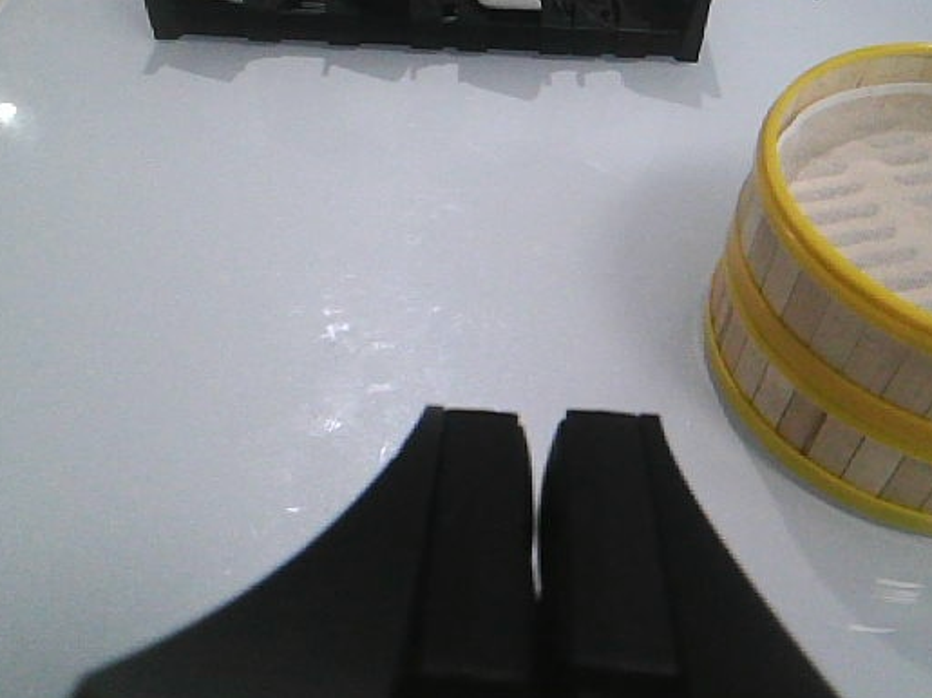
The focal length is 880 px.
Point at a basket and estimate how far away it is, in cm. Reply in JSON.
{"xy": [912, 315], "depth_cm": 33.9}
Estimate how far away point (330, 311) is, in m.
0.49
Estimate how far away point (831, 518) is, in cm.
42.1
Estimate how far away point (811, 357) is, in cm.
38.9
